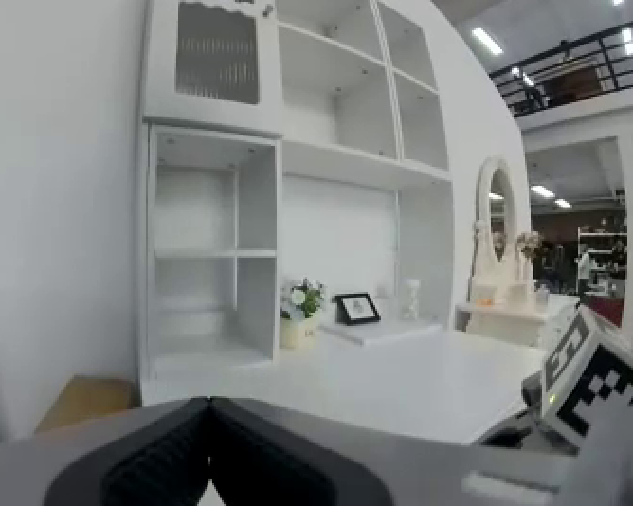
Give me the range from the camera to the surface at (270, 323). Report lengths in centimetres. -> 62.1 centimetres
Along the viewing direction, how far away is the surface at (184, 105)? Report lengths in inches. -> 18.6 inches
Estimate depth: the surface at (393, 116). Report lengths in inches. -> 33.6 inches
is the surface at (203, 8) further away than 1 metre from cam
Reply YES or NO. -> NO
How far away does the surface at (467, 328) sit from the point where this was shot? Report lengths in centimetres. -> 154.2 centimetres
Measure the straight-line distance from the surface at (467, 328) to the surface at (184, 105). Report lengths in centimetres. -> 164.6 centimetres
